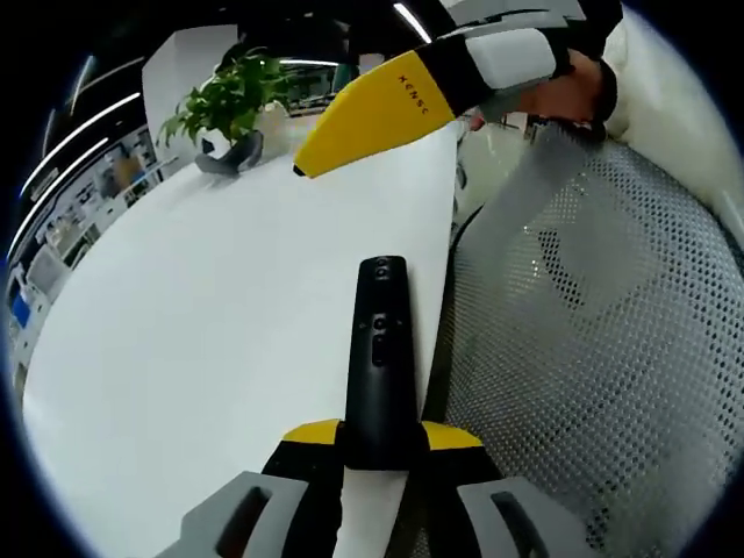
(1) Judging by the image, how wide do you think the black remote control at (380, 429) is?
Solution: 3.4 centimeters.
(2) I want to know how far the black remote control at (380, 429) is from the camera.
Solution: 10.5 centimeters.
